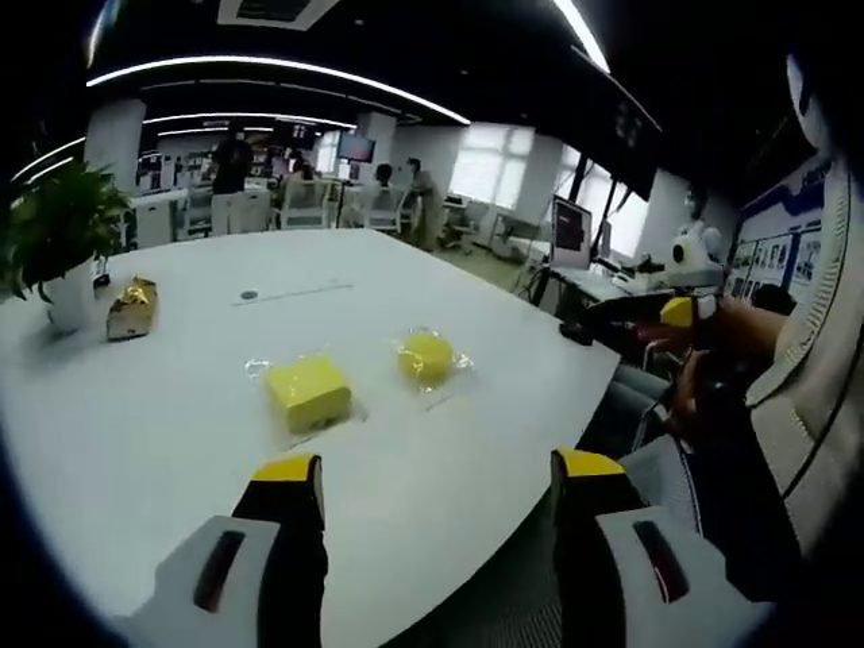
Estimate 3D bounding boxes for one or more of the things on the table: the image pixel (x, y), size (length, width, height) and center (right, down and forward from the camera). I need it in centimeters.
1. yellow square block: [312, 392]; [8.4, 7.5, 4.2]; [-14.9, 8.6, 31.1] cm

